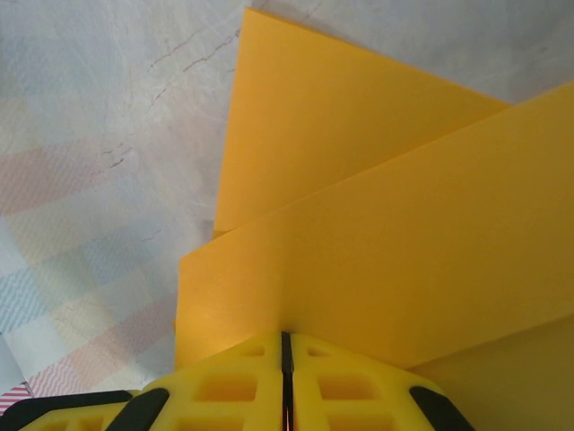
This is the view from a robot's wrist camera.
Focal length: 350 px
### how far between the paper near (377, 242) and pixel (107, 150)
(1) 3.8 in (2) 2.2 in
1

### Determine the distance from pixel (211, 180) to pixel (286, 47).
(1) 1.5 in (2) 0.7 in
1

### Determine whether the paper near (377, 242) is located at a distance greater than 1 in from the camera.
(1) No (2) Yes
2

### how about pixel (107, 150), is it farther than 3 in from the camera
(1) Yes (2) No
1

